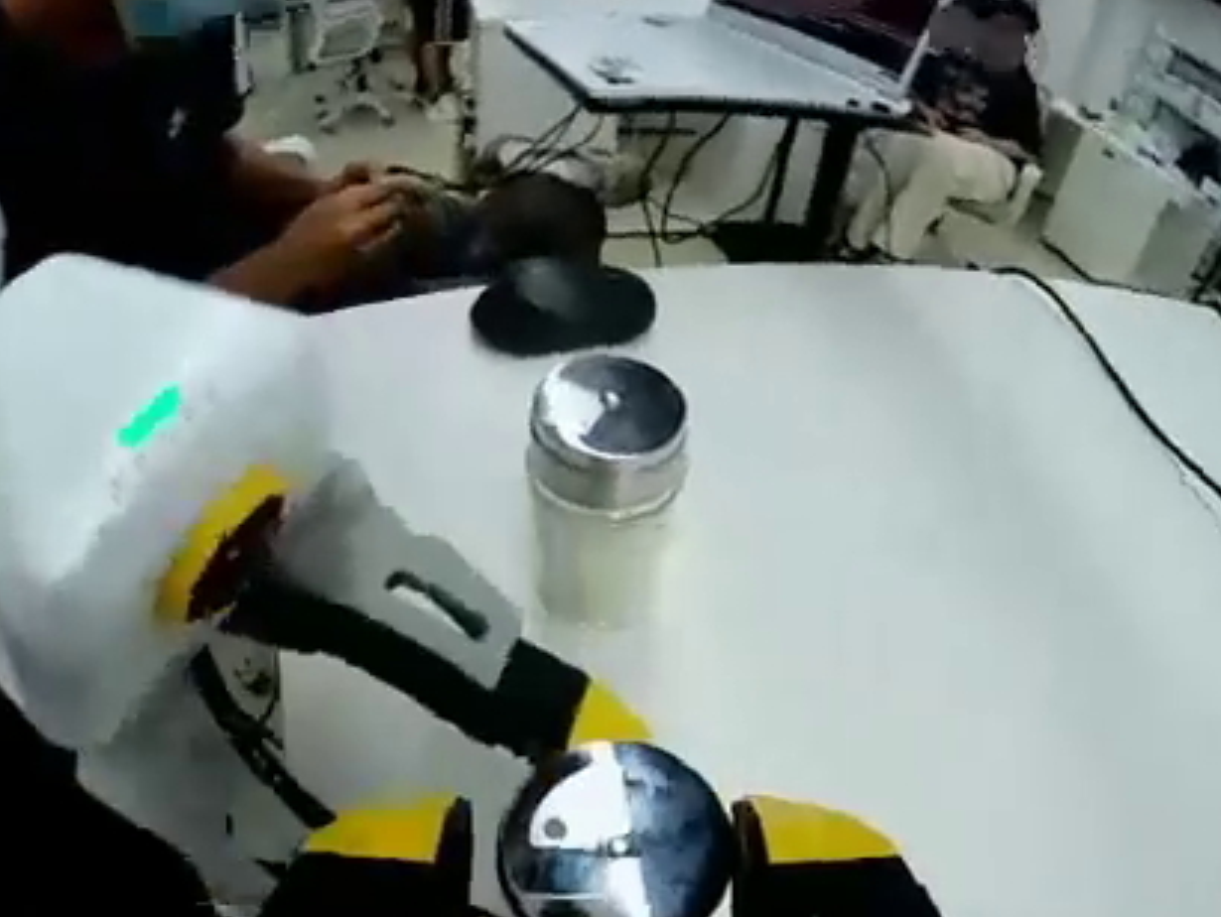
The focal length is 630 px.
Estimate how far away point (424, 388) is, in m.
0.302
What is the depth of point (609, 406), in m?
0.171
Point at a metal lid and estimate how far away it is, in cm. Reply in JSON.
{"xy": [603, 418], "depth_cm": 16.8}
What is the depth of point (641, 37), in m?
0.437
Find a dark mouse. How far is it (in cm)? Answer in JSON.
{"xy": [543, 308], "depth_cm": 31.7}
